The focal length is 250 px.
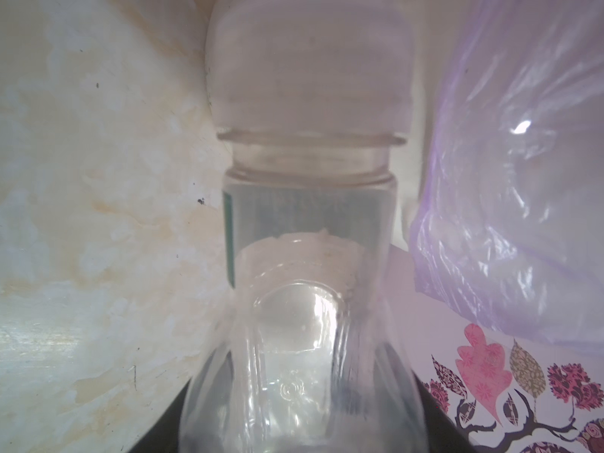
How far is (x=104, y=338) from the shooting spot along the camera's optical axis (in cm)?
23.9

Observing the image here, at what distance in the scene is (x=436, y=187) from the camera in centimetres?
11.7

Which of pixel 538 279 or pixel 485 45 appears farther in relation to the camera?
pixel 538 279

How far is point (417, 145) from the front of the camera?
117mm

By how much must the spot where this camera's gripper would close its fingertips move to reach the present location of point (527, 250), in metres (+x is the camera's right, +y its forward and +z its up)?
(0.094, 0.008, 0.038)

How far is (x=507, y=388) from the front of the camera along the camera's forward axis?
0.59 m

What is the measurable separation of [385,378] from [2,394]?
287 mm

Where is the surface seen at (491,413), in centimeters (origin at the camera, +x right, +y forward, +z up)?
(42.1, 58.2, -38.9)

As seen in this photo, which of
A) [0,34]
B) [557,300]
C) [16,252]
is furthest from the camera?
[16,252]

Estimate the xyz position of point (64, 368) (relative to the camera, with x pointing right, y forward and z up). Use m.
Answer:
(-0.205, 0.222, -0.114)

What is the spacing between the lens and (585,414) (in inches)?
20.78

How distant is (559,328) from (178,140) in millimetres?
281

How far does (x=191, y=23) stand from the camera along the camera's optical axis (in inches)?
8.03

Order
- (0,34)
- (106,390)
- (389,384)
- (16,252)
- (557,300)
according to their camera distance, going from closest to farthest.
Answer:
1. (389,384)
2. (557,300)
3. (0,34)
4. (16,252)
5. (106,390)

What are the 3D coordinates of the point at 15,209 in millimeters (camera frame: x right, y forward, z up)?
(-188, 165, 10)

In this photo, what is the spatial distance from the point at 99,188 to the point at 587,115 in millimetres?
272

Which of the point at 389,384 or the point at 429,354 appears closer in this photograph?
the point at 389,384

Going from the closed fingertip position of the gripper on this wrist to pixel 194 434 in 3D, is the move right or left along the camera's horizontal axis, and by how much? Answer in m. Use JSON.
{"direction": "left", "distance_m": 0.023}

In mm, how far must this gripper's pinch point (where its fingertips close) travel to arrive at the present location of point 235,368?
26

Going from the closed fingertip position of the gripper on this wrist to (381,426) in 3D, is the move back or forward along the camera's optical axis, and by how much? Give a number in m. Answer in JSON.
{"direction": "back", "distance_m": 0.018}

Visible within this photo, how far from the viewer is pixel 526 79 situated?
0.254ft

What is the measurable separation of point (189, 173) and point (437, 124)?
22.1 centimetres

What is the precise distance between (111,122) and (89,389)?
0.23 metres

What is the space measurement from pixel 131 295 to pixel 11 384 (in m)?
0.09

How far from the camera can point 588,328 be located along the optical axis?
107mm

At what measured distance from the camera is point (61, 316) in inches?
8.13

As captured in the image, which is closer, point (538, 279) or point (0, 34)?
point (538, 279)
